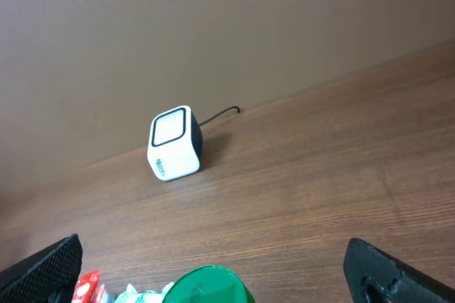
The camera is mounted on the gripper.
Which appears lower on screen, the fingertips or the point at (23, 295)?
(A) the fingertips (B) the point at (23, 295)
(B) the point at (23, 295)

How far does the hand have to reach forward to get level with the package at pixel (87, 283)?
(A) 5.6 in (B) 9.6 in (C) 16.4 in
(A) 5.6 in

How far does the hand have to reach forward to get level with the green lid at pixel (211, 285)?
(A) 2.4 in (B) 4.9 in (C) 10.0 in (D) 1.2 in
(A) 2.4 in

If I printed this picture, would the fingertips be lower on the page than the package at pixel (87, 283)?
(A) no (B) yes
(A) no

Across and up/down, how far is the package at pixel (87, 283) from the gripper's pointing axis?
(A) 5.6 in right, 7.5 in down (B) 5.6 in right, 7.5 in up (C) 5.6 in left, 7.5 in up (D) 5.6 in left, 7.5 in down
(D) 5.6 in left, 7.5 in down

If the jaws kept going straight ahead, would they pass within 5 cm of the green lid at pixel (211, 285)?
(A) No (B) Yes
(A) No

